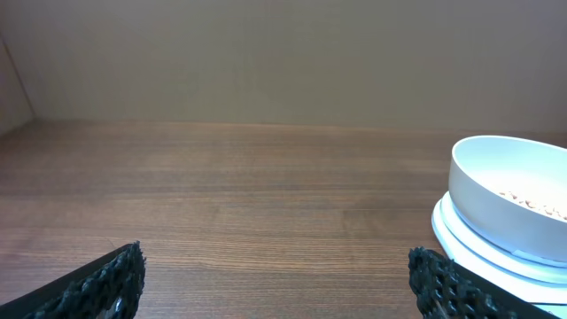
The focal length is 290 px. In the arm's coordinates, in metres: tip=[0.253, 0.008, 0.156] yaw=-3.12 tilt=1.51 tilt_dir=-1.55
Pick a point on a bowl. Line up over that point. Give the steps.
Bowl: pixel (499, 163)
Going straight down, the gripper lands: below the image
Offset right in the image ≈ 0.265 m
Offset up in the image ≈ 0.239 m
Image right, in the arm's axes = (cos(yaw), sin(yaw)) = (cos(-3.12), sin(-3.12)) = (-1.000, -0.022)
Image up, in the arm's axes = (-sin(yaw), cos(yaw)) = (0.022, -1.000)
Move = offset right × image right + offset up × image up = 0.265 × (-1.000, -0.022) + 0.239 × (0.022, -1.000) = (-0.260, -0.245) m
New position = tip + move = (0.253, 0.008) + (-0.260, -0.245) = (-0.007, -0.237) m
Distance to move = √((-0.260)² + (-0.245)²) = 0.357 m
Already lined up (within 0.02 m)? 0.357 ≥ 0.02, so no
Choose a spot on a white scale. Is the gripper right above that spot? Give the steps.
White scale: pixel (534, 280)
Going straight down, the gripper lands: below the image
Offset right in the image ≈ 0.230 m
Offset up in the image ≈ 0.107 m
Image right, in the arm's axes = (cos(yaw), sin(yaw)) = (cos(-3.12), sin(-3.12)) = (-1.000, -0.022)
Image up, in the arm's axes = (-sin(yaw), cos(yaw)) = (0.022, -1.000)
Move = offset right × image right + offset up × image up = 0.230 × (-1.000, -0.022) + 0.107 × (0.022, -1.000) = (-0.228, -0.112) m
New position = tip + move = (0.253, 0.008) + (-0.228, -0.112) = (0.025, -0.104) m
Distance to move = √((-0.228)² + (-0.112)²) = 0.254 m
Lined up (within 0.02 m)? 0.254 ≥ 0.02, so no
